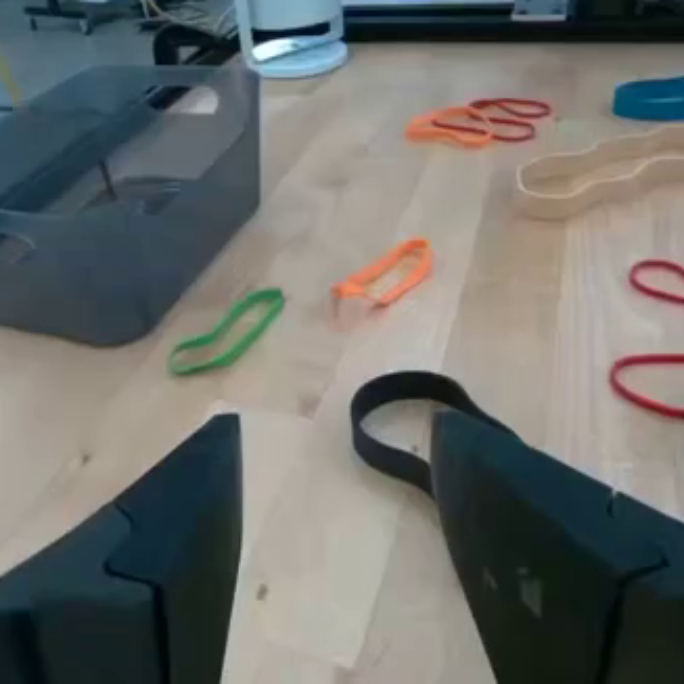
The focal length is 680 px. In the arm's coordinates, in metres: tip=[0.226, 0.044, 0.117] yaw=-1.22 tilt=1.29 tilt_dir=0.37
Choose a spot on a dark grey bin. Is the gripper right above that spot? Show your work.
Dark grey bin: pixel (70, 262)
Where the gripper would land: below the image
Error right in the image: about -0.110 m
Error up in the image: about 0.191 m
Image right, in the arm's axes = (cos(yaw), sin(yaw)) = (cos(-1.22), sin(-1.22)) = (0.344, -0.939)
Image up, in the arm's axes = (-sin(yaw), cos(yaw)) = (0.939, 0.344)
Move = error right * image right + error up * image up = -0.110 * (0.344, -0.939) + 0.191 * (0.939, 0.344) = (0.142, 0.169) m
Goal = tip + move = (0.226, 0.044) + (0.142, 0.169) = (0.368, 0.213) m
Length of the move = sqrt(0.142^2 + 0.169^2) = 0.221 m
Lined up (within 0.02 m)? 0.221 >= 0.02, so no
